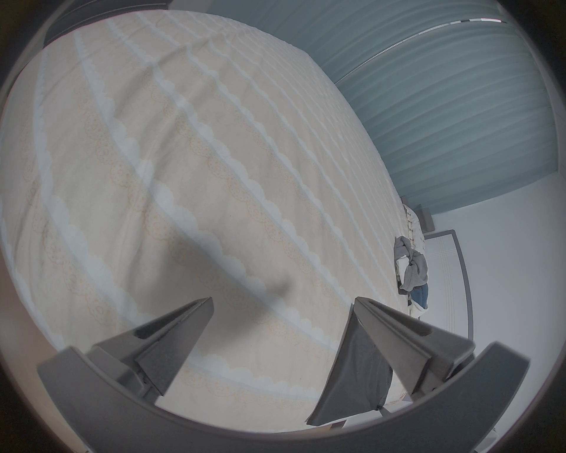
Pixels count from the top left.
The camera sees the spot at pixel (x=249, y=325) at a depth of 12 cm.
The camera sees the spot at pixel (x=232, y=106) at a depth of 17 cm.
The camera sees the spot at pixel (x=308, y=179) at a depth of 23 cm.
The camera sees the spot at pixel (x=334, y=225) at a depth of 25 cm.
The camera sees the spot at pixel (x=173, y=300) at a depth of 9 cm.
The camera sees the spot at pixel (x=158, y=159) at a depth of 10 cm.
